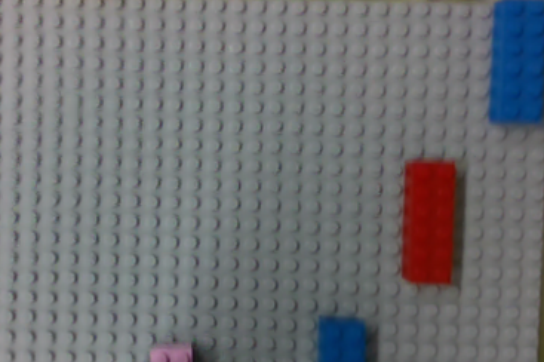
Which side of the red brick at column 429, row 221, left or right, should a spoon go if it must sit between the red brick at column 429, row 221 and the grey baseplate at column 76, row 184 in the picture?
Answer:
left
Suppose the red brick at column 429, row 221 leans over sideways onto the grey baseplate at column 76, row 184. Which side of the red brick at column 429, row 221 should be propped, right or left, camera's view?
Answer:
left
